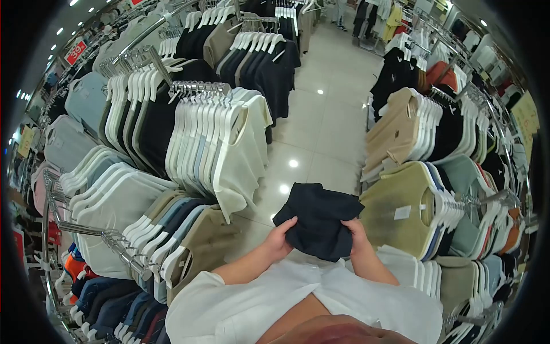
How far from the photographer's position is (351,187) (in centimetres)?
144.3

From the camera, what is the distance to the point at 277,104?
1.11 meters

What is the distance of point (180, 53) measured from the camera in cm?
61.2

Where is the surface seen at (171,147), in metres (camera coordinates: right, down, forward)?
(-0.381, -0.095, 0.555)

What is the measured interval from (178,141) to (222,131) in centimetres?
18.3

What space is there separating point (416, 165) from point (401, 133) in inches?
9.05

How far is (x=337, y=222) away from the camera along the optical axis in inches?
14.56

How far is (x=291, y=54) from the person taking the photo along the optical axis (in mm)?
872

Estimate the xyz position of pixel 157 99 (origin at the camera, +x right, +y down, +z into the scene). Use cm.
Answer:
(-38.1, -23.6, 43.3)

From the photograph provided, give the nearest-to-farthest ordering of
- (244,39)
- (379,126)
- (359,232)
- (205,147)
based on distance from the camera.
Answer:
(359,232)
(205,147)
(244,39)
(379,126)

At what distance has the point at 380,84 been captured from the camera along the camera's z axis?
42.54 inches

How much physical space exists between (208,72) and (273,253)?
74.1 centimetres

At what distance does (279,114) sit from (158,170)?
3.141 feet

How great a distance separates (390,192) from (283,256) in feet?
2.20

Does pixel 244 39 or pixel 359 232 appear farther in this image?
pixel 244 39

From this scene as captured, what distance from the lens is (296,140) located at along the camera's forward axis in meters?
1.62

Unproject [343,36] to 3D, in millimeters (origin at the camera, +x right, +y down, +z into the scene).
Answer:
(1086, -2196, 2036)

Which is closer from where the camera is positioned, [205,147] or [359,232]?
[359,232]

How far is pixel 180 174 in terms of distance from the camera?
559 millimetres

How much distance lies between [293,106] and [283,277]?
5.777 ft

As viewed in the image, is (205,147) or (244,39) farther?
(244,39)

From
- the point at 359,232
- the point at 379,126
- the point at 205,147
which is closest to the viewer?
the point at 359,232

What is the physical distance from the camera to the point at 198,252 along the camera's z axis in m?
0.53
